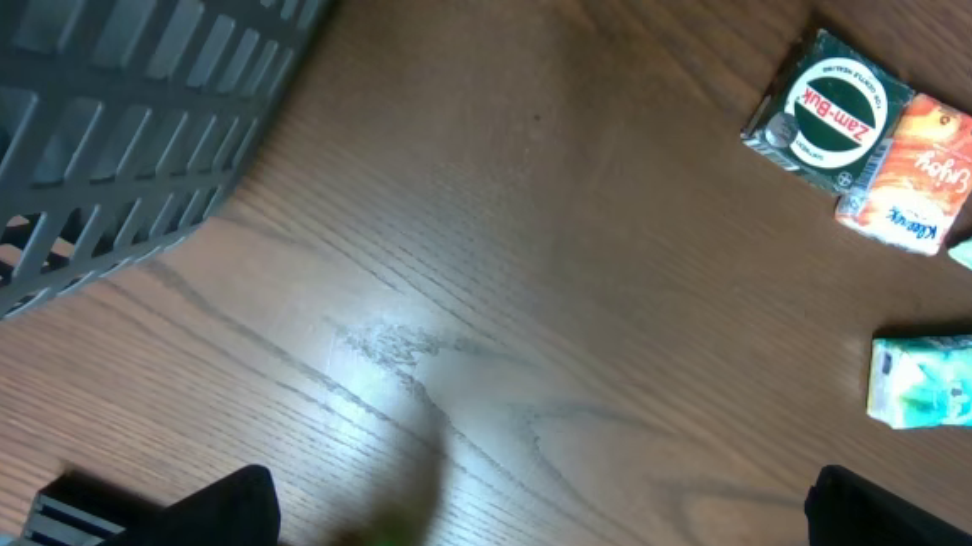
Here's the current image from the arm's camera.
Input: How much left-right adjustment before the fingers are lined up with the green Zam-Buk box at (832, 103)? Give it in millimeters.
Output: right by 155
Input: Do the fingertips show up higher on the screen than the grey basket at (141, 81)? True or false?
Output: false
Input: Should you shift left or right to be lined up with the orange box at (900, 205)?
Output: right
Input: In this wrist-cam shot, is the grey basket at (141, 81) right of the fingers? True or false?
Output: false
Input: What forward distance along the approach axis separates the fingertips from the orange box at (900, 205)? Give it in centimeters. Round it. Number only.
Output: 22
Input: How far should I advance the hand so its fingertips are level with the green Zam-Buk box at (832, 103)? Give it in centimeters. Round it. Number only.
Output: 23
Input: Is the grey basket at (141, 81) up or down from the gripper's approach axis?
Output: up
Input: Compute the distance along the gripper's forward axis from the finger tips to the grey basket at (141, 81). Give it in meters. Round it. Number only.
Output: 0.11
